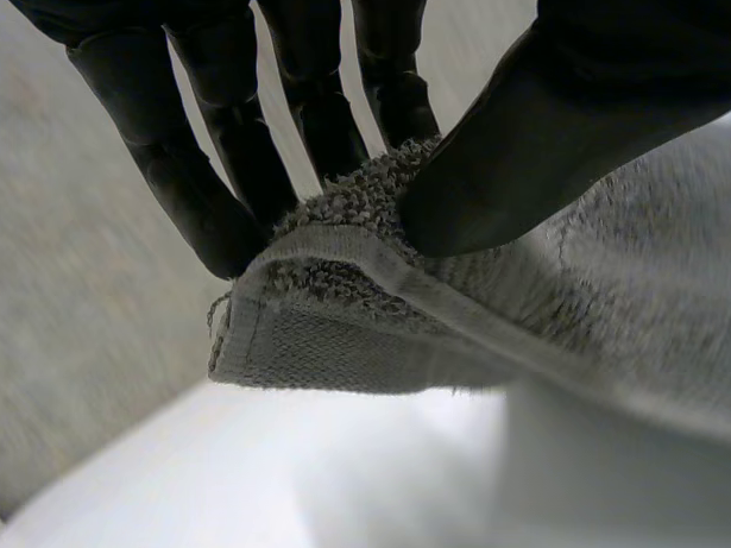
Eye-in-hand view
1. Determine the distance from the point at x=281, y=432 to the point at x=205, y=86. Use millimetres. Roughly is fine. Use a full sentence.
The actual distance between the point at x=281, y=432 and the point at x=205, y=86 is close to 333 millimeters.
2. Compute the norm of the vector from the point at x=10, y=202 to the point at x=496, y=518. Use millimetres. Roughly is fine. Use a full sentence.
A straight line from the point at x=10, y=202 to the point at x=496, y=518 would be 609 millimeters long.
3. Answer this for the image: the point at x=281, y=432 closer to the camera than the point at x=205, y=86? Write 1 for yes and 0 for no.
0
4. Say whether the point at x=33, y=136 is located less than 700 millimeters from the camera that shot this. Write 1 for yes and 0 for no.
1
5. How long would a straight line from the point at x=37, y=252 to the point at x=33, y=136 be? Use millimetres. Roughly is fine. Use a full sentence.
The point at x=33, y=136 lies at a distance from the point at x=37, y=252 of about 136 millimeters.
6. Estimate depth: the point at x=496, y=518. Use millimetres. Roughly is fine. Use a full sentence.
The distance between the camera and the point at x=496, y=518 comes out to 223 millimeters.
